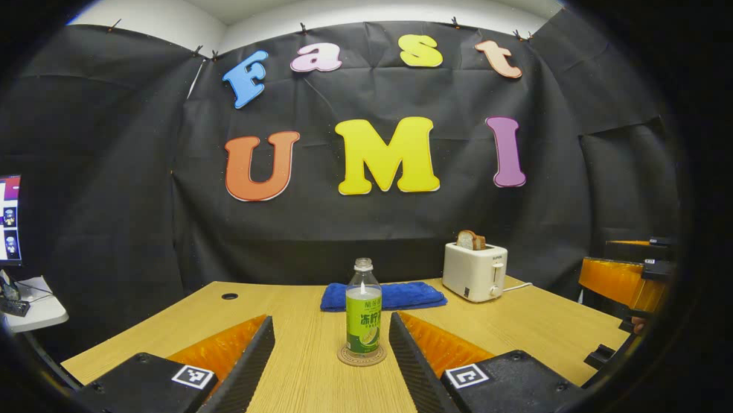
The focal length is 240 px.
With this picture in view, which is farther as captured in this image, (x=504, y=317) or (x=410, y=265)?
(x=410, y=265)

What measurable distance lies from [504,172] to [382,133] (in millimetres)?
459

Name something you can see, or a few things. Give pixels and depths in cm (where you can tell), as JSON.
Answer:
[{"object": "table", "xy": [309, 408]}, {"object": "coaster", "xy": [361, 358], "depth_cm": 30.4}, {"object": "water bottle", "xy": [365, 308]}]

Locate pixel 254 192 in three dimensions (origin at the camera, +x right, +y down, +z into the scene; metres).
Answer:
(-0.376, -0.058, 0.742)

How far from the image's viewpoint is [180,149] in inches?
29.11

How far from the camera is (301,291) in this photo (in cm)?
65.4

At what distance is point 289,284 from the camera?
2.387 feet

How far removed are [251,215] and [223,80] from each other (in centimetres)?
75.1

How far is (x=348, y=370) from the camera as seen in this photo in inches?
10.80

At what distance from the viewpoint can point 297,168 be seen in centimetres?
75.4

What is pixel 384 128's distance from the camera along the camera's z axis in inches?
29.73

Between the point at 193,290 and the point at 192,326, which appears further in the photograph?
the point at 193,290

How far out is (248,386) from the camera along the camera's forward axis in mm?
66

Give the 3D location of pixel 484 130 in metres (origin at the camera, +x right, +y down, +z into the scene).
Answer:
(0.445, -0.321, 0.764)

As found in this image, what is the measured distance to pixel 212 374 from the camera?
53mm

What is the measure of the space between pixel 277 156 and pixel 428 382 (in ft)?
2.683

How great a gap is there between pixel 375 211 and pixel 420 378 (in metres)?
0.658
